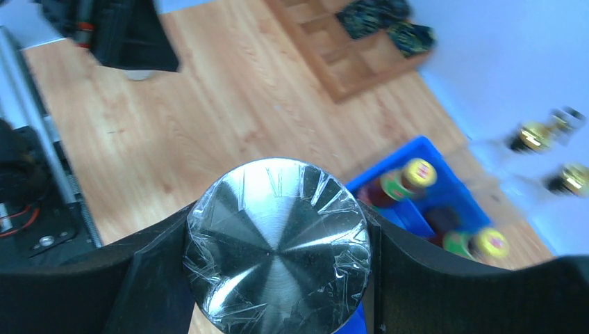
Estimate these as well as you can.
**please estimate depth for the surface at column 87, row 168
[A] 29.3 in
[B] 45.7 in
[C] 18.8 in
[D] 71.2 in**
[C] 18.8 in

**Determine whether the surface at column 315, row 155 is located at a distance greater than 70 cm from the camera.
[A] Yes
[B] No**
[B] No

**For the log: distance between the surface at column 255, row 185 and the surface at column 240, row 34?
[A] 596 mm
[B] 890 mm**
[A] 596 mm

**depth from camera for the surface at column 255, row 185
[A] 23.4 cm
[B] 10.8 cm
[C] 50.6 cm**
[B] 10.8 cm

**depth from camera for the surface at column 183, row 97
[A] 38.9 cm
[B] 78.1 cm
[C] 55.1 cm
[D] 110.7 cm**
[C] 55.1 cm

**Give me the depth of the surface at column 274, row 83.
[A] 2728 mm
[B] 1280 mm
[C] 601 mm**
[C] 601 mm

